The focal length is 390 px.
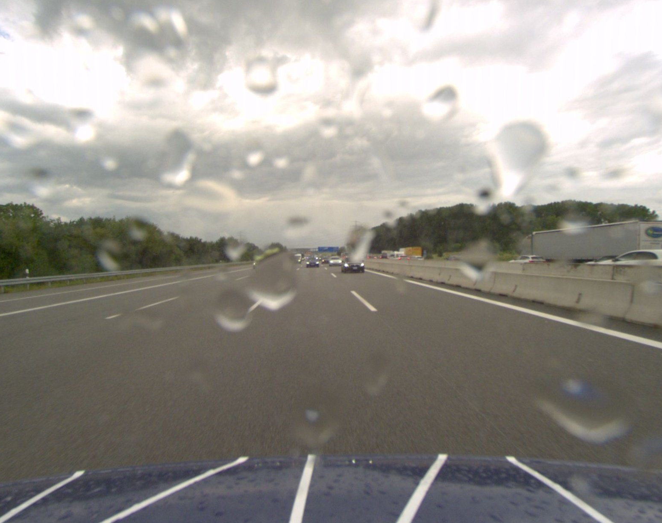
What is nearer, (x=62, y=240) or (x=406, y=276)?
(x=406, y=276)

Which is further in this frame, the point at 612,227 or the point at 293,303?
the point at 612,227

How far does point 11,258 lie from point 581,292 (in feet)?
133

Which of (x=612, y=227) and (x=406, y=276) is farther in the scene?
(x=612, y=227)

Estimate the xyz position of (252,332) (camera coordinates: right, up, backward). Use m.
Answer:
(-1.78, -1.58, -8.51)

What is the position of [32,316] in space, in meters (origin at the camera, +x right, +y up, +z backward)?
(-9.55, -1.75, -11.84)

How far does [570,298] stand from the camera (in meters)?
10.1

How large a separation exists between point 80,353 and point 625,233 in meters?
37.2

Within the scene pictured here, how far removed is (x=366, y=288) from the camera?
19.0 metres

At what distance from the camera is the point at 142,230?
5664 centimetres

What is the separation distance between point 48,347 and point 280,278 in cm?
2189

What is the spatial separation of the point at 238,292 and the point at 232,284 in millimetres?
6213

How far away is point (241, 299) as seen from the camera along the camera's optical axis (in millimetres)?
15237

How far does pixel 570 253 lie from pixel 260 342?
38797 mm

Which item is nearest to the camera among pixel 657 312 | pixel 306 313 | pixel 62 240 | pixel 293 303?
pixel 657 312

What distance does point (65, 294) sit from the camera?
763 inches

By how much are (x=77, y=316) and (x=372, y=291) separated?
36.2ft

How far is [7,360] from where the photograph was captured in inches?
259

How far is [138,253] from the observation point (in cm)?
5741

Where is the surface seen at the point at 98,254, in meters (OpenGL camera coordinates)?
(-29.48, 0.90, -47.35)

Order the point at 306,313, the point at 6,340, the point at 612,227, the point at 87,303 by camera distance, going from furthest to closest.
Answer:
the point at 612,227, the point at 87,303, the point at 306,313, the point at 6,340

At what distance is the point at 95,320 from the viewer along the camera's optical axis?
426 inches

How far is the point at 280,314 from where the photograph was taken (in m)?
11.0
